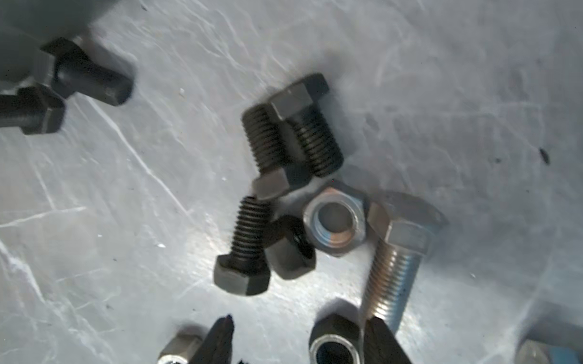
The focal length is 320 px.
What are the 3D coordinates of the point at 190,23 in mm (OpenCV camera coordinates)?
(-43, -64, 134)

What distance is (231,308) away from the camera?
157 mm

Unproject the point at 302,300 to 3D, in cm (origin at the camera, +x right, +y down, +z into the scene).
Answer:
(0.5, 4.8, 14.6)

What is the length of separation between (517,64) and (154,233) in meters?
0.17

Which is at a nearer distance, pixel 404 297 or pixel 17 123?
pixel 404 297

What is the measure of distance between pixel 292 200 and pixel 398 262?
0.156ft

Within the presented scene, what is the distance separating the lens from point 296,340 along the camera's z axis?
0.15m

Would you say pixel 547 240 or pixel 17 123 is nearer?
pixel 547 240

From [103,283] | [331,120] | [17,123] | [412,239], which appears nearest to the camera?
[412,239]

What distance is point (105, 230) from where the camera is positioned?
0.549 feet

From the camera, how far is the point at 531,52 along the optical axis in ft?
0.34

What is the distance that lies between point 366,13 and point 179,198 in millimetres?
110

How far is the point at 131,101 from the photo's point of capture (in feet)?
0.49

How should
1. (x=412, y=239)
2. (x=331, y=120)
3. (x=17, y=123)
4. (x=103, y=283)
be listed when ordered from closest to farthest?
(x=412, y=239) < (x=331, y=120) < (x=17, y=123) < (x=103, y=283)

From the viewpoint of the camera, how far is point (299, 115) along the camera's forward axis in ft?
0.37

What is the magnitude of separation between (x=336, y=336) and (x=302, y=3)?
123mm

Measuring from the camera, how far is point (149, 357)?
0.576ft

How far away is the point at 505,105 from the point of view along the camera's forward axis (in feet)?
0.36

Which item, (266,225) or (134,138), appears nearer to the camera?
(266,225)

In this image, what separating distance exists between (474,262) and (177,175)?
129 mm

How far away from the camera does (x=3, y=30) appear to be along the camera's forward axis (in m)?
0.12

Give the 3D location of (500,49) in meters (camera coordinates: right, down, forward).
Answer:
(0.073, -0.043, 0.106)

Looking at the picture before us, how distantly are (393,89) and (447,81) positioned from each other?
1.9 cm
